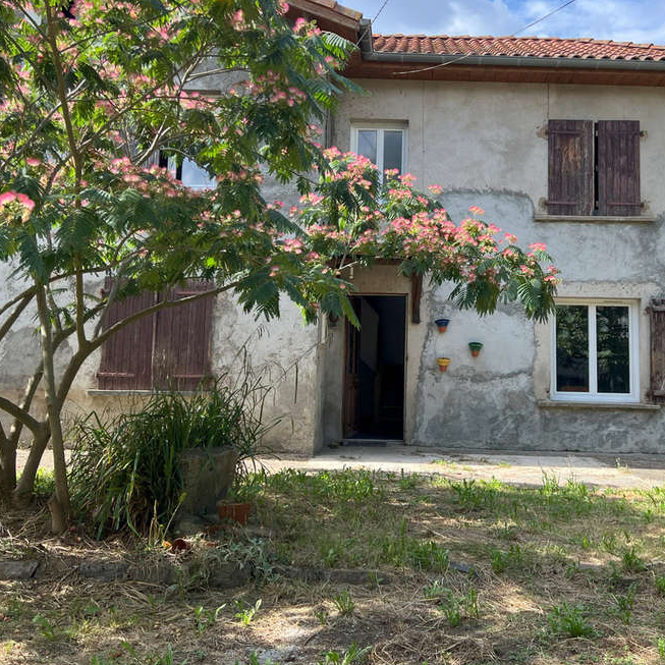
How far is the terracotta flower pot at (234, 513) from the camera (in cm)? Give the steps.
Edges: (217, 512), (251, 512)
True span ≈ 22.7 cm
Span in pixels = 251 - 217 = 34 px
Focal length ≈ 730 px
Depth = focal length * true span / span in pixels = 730 * 22.7 / 34 = 487.4 cm
